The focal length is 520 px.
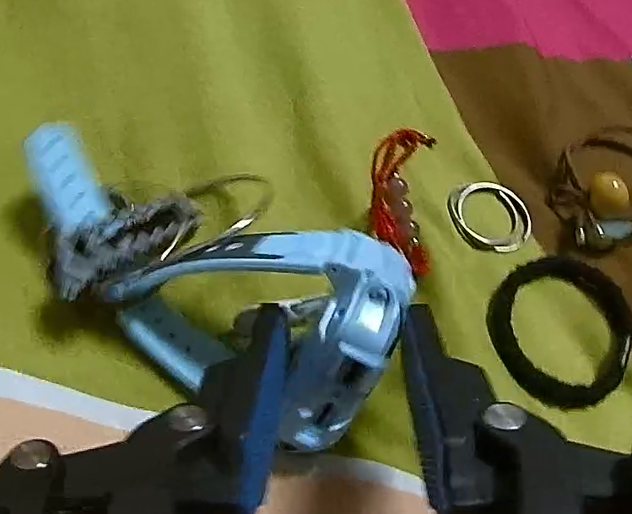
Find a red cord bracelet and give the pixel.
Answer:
(399, 191)

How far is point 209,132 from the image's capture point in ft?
0.543

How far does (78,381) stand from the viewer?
0.120 meters

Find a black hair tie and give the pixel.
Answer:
[564,330]

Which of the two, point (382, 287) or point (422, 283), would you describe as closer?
point (382, 287)

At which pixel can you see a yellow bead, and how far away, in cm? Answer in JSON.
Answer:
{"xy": [609, 186], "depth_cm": 17.1}

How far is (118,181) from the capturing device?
0.153 m

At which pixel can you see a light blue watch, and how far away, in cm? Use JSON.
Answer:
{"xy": [343, 343], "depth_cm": 10.0}

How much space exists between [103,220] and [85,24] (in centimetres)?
9.0

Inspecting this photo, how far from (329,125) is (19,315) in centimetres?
11.9

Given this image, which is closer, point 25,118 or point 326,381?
point 326,381

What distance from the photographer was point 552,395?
0.447ft

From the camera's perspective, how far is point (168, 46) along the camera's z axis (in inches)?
6.66

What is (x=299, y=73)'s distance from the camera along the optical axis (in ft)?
0.593

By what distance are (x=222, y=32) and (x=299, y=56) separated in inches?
1.21

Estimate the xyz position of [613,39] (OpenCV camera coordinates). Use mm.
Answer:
(172, -121, 245)

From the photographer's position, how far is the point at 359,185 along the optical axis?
172 mm

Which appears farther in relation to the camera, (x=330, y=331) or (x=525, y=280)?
(x=525, y=280)

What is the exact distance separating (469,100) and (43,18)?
174mm

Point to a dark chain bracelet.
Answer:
(123,236)

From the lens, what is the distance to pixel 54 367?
0.391ft

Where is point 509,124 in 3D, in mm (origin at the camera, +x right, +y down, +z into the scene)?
(81, -54, 201)
